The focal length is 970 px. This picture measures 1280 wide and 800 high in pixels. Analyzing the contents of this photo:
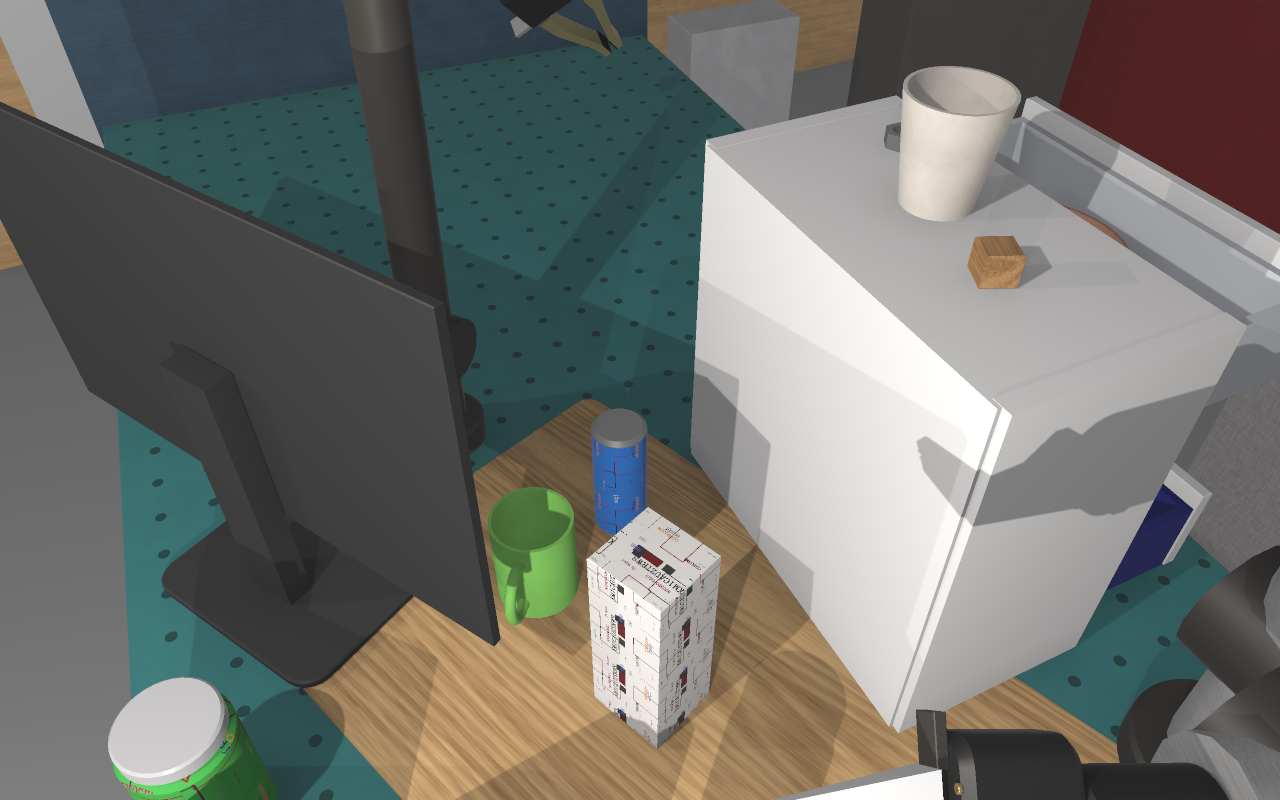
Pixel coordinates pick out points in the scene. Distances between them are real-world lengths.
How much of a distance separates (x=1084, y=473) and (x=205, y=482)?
85.6 centimetres

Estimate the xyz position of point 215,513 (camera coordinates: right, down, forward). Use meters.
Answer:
(-0.440, 0.118, 1.004)

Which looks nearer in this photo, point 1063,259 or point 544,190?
point 1063,259

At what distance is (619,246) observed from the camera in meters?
1.37

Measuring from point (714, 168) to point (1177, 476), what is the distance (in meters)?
0.51

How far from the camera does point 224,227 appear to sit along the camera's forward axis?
24.31 inches

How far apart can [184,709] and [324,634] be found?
20.4cm

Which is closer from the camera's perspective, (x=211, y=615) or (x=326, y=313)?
(x=326, y=313)

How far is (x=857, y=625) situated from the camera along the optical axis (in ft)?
2.71

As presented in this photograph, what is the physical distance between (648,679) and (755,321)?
1.016ft

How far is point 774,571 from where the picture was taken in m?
0.95

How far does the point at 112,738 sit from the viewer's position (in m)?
0.67

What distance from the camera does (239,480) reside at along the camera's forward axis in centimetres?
79.2

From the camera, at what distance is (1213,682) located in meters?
0.72

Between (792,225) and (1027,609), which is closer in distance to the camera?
(792,225)

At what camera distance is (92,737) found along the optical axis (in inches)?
66.08

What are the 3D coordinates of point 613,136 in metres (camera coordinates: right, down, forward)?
(-0.044, -0.439, 1.614)
